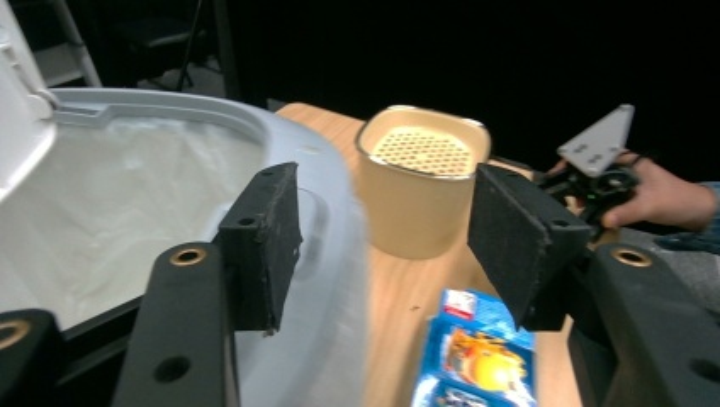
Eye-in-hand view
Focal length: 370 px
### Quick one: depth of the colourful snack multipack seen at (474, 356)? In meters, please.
0.309 m.

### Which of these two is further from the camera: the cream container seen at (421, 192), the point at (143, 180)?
The cream container seen at (421, 192).

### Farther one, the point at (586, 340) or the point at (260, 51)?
The point at (260, 51).

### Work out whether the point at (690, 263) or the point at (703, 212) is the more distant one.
The point at (690, 263).

